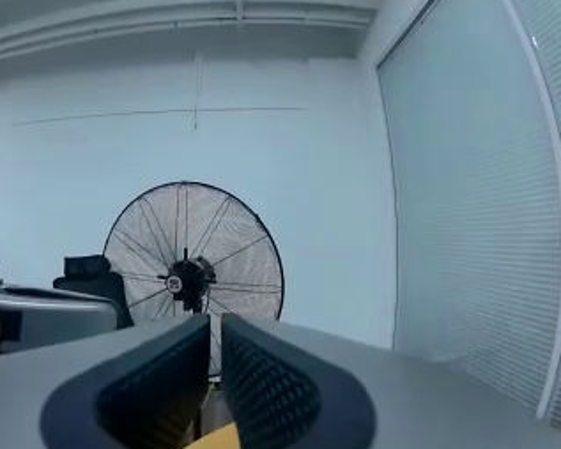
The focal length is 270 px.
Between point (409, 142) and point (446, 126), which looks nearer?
point (446, 126)

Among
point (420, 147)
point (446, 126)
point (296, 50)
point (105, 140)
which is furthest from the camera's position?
point (296, 50)

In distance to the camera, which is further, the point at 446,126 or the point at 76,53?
the point at 76,53

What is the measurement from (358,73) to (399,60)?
0.57 m

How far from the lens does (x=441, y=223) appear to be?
1.36m

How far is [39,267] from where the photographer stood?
1.62m

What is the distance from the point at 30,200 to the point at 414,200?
9.330 feet

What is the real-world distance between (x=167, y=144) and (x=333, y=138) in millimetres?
1260

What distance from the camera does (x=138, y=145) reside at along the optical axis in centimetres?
178.2

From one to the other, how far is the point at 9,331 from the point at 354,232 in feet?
6.36

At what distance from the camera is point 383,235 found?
75.57 inches

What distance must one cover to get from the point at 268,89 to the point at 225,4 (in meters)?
0.72

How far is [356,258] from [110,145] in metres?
2.03

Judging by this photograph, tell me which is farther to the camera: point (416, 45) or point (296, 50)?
point (296, 50)

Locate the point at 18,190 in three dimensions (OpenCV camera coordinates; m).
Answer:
(-2.203, -0.216, 1.587)

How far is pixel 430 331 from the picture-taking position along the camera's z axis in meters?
1.42

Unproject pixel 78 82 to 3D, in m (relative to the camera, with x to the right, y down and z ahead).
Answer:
(-1.731, -1.229, 1.688)

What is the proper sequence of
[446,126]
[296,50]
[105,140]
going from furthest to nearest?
[296,50] → [105,140] → [446,126]

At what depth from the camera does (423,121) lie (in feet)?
4.64

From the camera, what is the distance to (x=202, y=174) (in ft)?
6.04

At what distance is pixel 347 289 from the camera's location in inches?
74.64

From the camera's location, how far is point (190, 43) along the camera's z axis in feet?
6.09

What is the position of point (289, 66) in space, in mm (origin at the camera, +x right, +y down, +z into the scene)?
(120, -1279, 1978)
